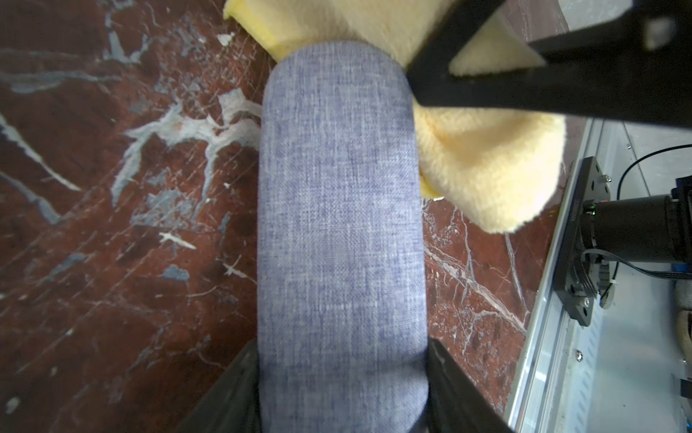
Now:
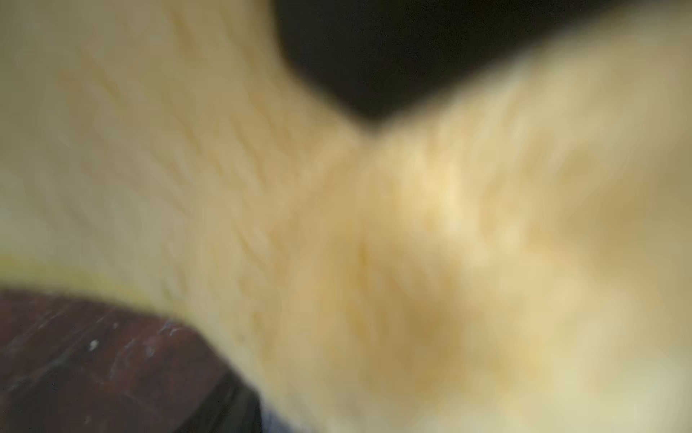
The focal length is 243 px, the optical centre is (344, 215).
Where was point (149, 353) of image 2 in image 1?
[113, 398]
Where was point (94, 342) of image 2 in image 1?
[11, 401]
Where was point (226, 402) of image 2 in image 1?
on the gripper
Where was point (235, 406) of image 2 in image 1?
on the gripper
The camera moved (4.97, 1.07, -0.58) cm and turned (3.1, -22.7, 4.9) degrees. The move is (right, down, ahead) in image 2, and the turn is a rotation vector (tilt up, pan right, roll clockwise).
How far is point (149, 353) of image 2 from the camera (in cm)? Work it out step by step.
Same point in image 1: (113, 398)
Lens distortion: small, but non-square pixels can throw off triangulation
Depth ≈ 10.5 cm
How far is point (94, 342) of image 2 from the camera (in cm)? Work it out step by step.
Same point in image 1: (11, 401)
Lens distortion: small, but non-square pixels can throw off triangulation
Depth ≈ 10.4 cm
